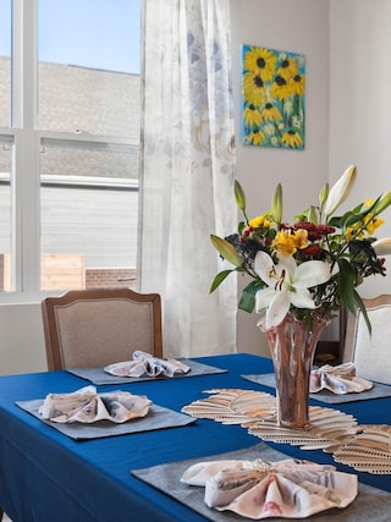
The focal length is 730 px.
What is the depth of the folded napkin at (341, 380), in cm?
193.8
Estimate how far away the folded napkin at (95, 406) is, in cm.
162.2
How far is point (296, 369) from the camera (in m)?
1.531
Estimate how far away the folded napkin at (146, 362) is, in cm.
217.8
